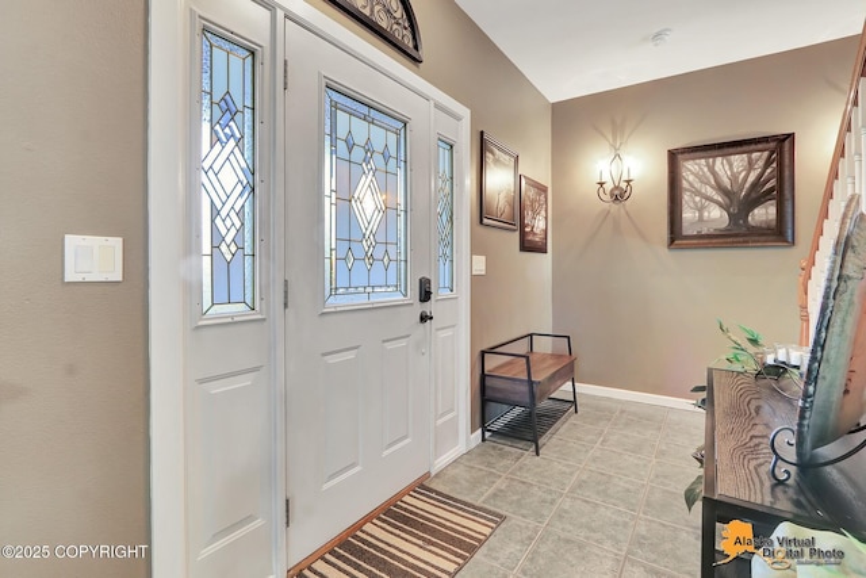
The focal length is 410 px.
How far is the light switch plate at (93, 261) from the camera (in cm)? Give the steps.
Endpoints: (63, 258), (123, 258)
True size ~ 15.6 cm
Size in pixels = 123 - 63 = 60 px
Depth = focal length * true size / size in pixels = 410 * 15.6 / 60 = 106.6 cm
